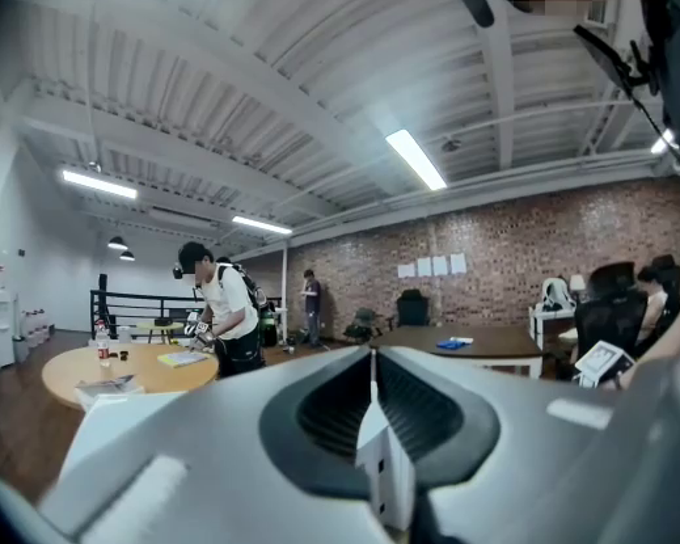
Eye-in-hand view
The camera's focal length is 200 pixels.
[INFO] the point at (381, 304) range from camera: 3.53 m.
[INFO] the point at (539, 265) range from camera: 1.94 m.
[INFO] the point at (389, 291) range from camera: 3.44 m.
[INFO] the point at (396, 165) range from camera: 2.58 m.
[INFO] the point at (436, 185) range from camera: 2.02 m.
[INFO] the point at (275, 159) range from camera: 2.49 m.
